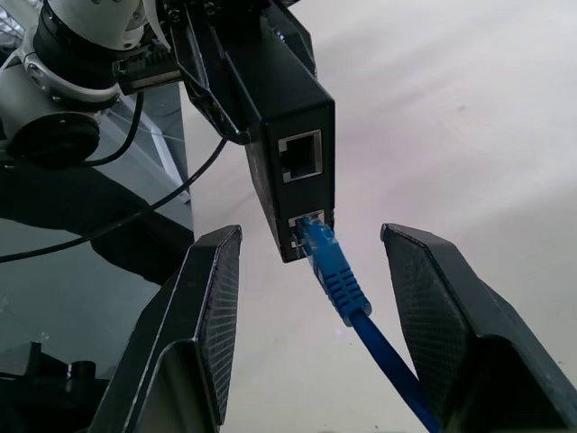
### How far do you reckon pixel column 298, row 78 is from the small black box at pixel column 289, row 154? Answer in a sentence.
The distance is about 2 cm.

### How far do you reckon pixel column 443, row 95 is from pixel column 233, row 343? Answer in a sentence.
The distance is about 28 cm.

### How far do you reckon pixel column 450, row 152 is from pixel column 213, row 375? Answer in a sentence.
The distance is about 24 cm.

